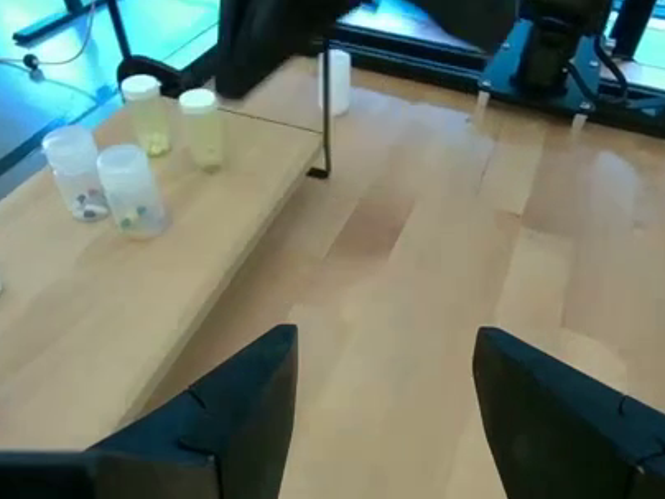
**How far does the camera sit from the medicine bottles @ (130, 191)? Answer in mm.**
354

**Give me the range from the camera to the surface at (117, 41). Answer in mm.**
2671

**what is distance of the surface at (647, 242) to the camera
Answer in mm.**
456

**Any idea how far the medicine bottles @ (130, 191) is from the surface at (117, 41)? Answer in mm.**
2687

